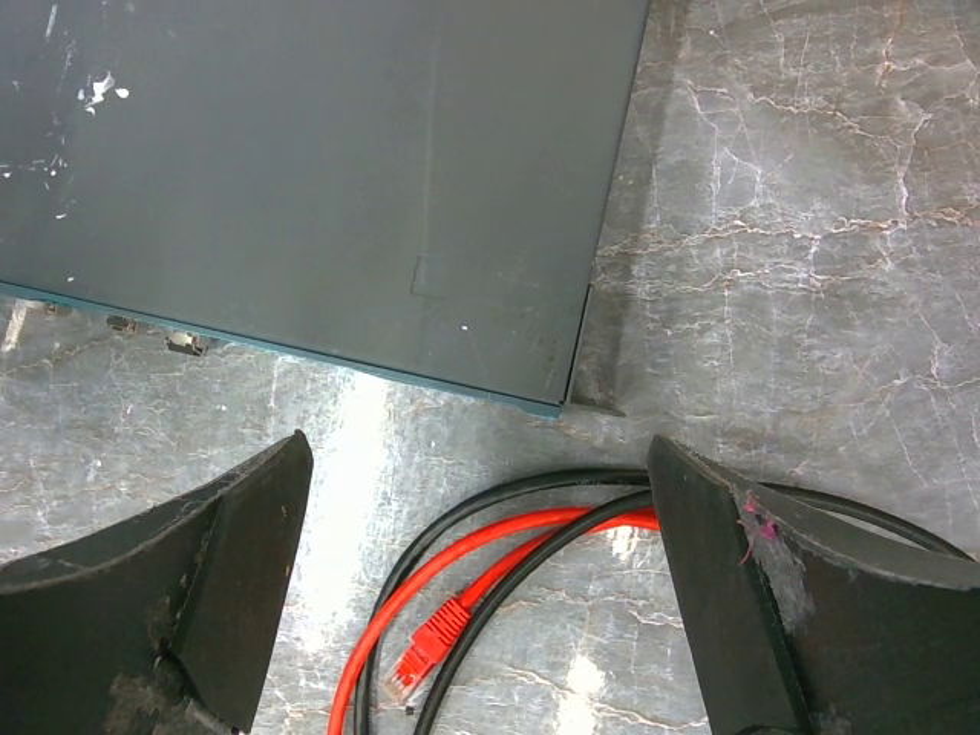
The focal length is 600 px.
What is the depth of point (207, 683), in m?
0.09
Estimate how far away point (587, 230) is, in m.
0.20
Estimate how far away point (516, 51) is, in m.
0.20
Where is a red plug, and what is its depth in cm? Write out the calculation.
Pixel: (434, 639)
Edge pixels: (412, 636), (440, 662)
Apparent size = √((440 − 412)² + (662 − 636)²) = 38 px
Physical size ≈ 1.4 cm
Distance = focal length × physical size / apparent size = 600 × 1.4 / 38 = 22.1 cm
